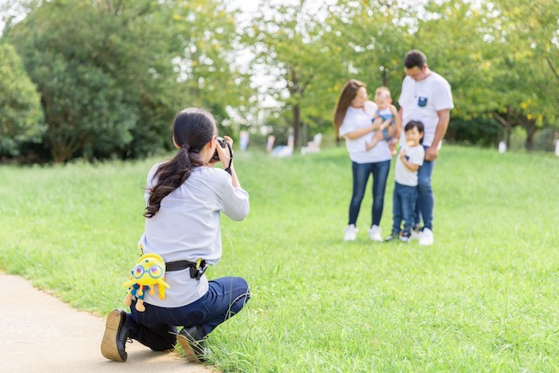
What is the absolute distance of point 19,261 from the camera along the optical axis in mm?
6527

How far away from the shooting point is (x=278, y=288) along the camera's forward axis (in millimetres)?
5234

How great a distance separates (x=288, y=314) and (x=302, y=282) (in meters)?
1.09

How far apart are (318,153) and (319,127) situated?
68.0ft

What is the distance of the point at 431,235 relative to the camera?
768 centimetres

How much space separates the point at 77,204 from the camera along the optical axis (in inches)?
445

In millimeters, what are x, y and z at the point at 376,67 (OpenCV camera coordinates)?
(2756, -3392, 19078)

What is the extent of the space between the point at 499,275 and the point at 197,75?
24.3 meters

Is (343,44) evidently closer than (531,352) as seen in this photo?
No

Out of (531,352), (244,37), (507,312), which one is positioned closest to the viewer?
(531,352)

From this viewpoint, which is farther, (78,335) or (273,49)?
(273,49)

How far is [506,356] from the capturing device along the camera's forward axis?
3430 millimetres

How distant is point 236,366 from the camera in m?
3.49

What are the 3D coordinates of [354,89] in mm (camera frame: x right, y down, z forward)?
(883, -1146, 7898)

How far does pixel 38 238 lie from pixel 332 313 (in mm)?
5015

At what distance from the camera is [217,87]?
26.5 meters

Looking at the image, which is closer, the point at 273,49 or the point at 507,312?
the point at 507,312

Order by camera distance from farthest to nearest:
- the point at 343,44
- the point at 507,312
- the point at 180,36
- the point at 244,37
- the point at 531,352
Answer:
the point at 180,36, the point at 244,37, the point at 343,44, the point at 507,312, the point at 531,352

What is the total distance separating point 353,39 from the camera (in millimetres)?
19453

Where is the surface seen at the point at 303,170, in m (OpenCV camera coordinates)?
(0.60, -0.40, 16.81)

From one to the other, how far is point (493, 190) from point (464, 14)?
8.37 metres

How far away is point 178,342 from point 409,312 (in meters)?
1.51

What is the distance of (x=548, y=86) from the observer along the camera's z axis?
63.9 ft
